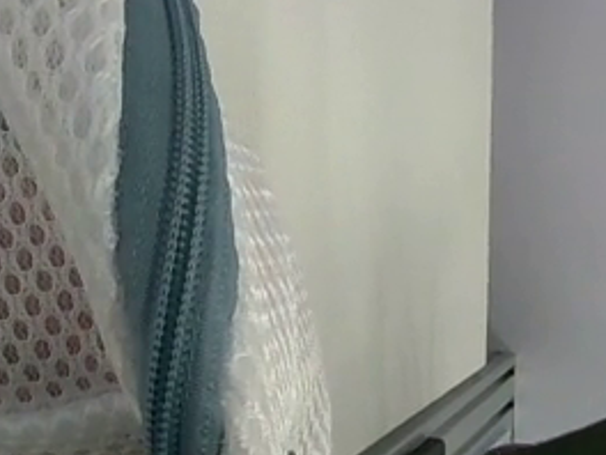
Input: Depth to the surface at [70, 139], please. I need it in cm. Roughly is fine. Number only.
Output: 10
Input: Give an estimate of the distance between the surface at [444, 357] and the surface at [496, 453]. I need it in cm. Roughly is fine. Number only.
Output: 38
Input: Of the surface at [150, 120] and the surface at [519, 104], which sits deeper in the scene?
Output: surface at [519, 104]
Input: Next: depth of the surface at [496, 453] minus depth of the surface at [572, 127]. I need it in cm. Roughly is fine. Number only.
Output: -48
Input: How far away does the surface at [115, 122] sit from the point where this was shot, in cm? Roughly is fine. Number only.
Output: 10
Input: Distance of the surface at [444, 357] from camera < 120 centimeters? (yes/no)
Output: Yes
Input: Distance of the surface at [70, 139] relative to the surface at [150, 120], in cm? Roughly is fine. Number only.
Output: 1
